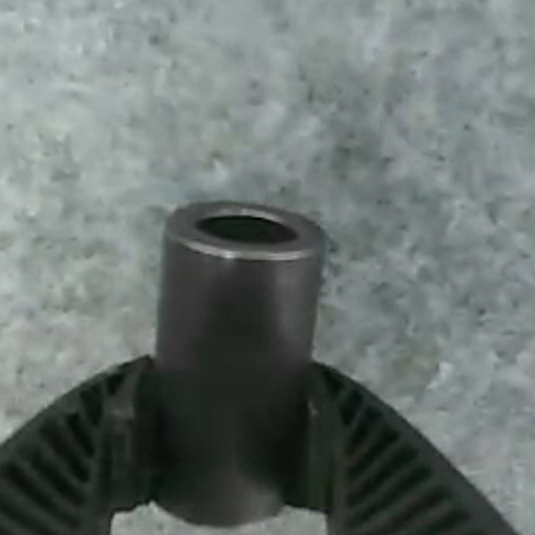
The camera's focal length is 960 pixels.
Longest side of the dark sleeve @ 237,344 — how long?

4.0 cm.

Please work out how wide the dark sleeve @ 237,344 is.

2.0 cm.

